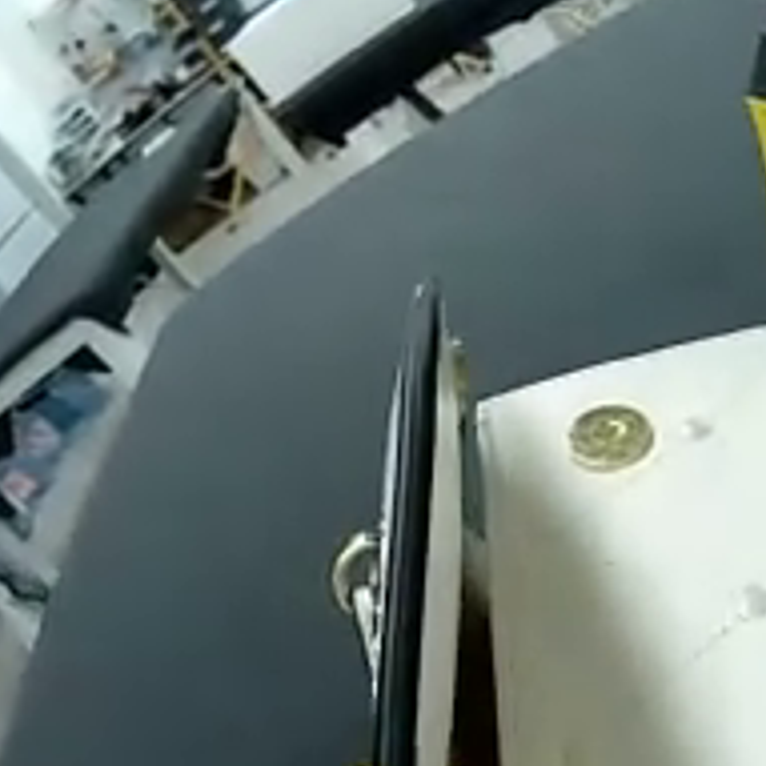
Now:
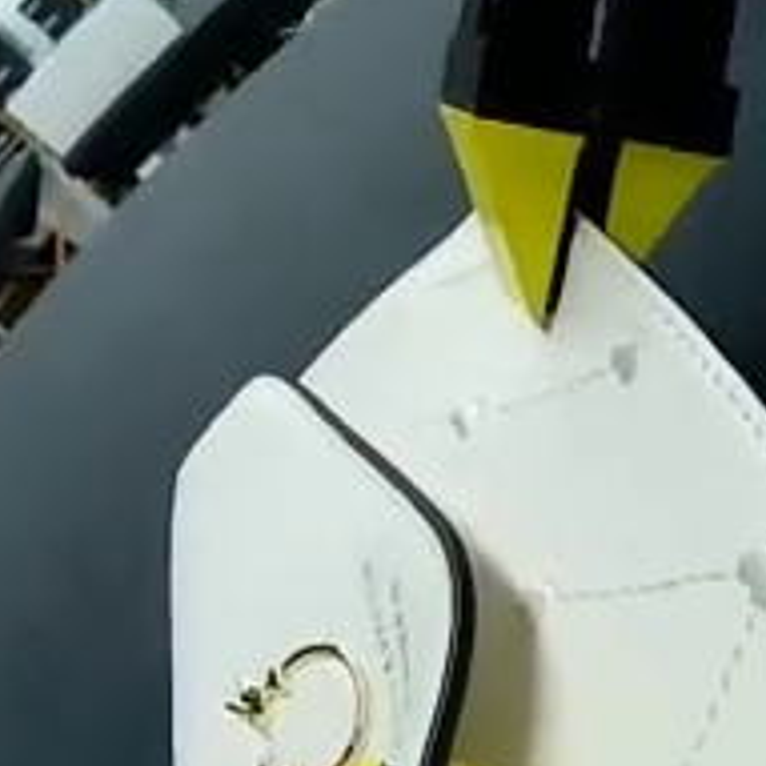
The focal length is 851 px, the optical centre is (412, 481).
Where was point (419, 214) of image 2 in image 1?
[694, 287]
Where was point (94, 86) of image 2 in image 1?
[318, 41]
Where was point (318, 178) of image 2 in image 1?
[582, 214]
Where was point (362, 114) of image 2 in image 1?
[631, 159]
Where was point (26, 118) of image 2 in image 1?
[241, 58]
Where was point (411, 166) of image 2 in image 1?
[685, 232]
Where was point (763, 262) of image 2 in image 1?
out of view
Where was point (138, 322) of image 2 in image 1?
[368, 308]
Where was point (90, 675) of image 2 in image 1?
[291, 656]
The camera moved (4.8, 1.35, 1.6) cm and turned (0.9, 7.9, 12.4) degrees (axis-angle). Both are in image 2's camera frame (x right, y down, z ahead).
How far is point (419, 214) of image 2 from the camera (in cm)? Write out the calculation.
Same point in image 1: (694, 287)
Lens distortion: too large to triangulate
Depth ≈ 32.8 cm
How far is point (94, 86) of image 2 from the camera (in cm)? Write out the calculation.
Same point in image 1: (318, 41)
Lens distortion: too large to triangulate
Depth ≈ 134.8 cm
